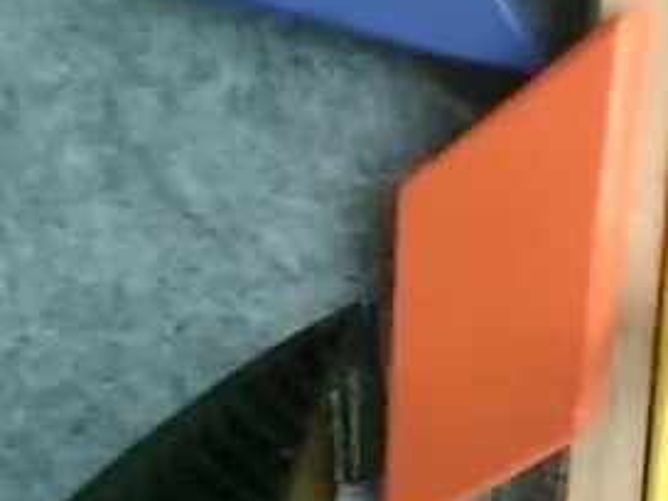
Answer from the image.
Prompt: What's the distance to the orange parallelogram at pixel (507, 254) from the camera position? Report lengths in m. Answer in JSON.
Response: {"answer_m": 0.118}

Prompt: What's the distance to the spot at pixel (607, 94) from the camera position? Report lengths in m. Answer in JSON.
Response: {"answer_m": 0.109}

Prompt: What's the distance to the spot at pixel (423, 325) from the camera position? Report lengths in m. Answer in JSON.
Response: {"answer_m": 0.124}

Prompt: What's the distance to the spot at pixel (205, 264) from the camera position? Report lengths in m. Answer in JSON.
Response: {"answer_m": 0.139}

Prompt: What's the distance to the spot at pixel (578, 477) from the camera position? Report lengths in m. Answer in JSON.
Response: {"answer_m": 0.136}

